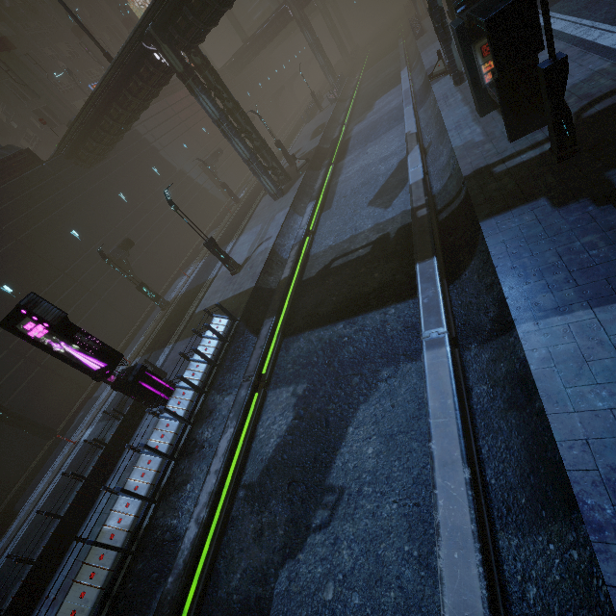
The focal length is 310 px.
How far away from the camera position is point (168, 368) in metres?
15.1

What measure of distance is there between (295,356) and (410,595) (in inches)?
291

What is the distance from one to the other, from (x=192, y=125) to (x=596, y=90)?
39.2 meters

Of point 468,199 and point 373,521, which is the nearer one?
point 373,521

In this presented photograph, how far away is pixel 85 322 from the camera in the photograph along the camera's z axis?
22.0 metres

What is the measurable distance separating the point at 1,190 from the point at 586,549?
30832 mm

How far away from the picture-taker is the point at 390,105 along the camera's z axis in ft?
88.1

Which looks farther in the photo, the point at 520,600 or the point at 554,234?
the point at 554,234

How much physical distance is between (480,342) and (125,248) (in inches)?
943

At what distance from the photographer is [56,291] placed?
21125 mm

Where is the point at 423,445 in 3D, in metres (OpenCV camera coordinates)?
(2.55, 3.04, 6.83)

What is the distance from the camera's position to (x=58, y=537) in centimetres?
1013

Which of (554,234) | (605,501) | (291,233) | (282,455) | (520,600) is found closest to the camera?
(605,501)

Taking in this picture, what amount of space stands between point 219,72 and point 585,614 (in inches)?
2340

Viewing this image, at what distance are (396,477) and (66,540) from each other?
1131cm

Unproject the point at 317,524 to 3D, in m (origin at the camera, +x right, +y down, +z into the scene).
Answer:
(0.21, 4.96, 7.07)

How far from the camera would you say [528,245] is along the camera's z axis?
7.28 meters

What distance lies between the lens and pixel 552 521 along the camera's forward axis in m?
4.56

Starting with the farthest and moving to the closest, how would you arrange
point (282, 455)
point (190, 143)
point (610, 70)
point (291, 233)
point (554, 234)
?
point (190, 143) → point (291, 233) → point (610, 70) → point (282, 455) → point (554, 234)

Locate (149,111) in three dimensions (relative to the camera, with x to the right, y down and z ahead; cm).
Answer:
(-1674, -2081, 3256)

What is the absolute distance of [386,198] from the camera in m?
15.7

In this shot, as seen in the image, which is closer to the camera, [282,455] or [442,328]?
[442,328]

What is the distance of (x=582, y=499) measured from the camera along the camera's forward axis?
4.11 metres
